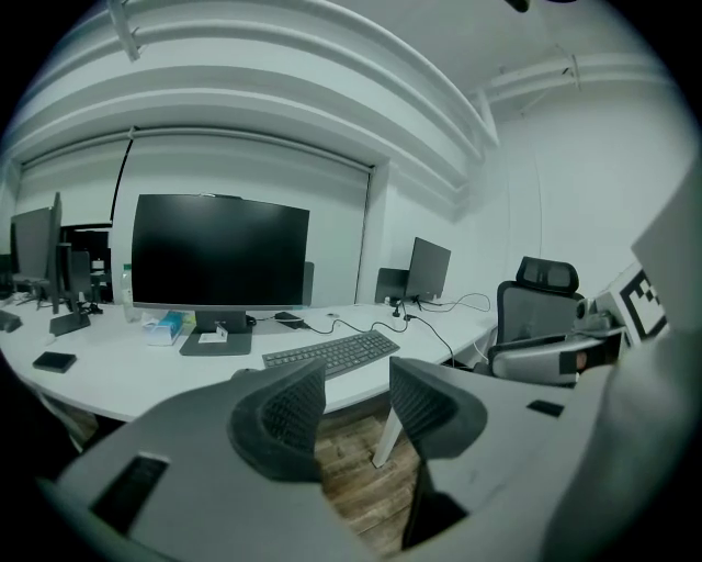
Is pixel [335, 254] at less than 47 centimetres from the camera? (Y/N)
N
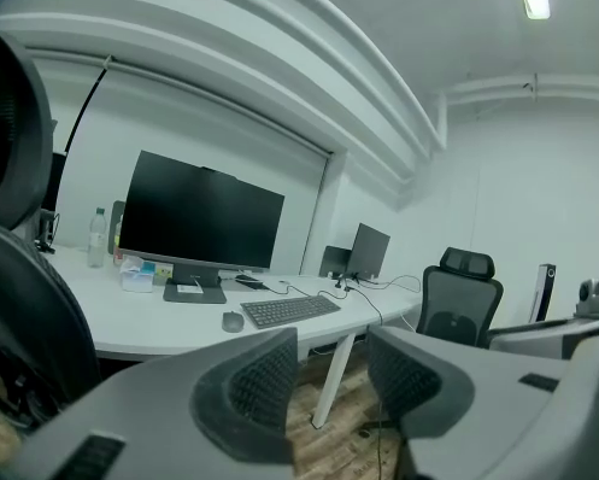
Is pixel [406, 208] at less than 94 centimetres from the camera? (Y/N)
N
